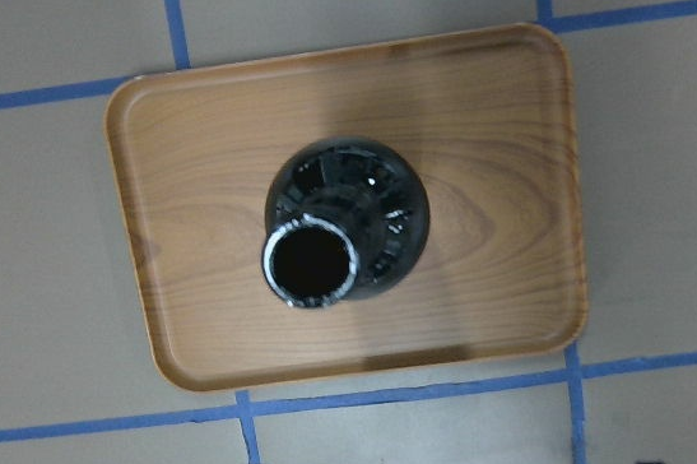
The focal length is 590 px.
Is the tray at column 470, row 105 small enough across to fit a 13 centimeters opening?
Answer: nope
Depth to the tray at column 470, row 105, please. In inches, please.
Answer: Around 15.5 inches.
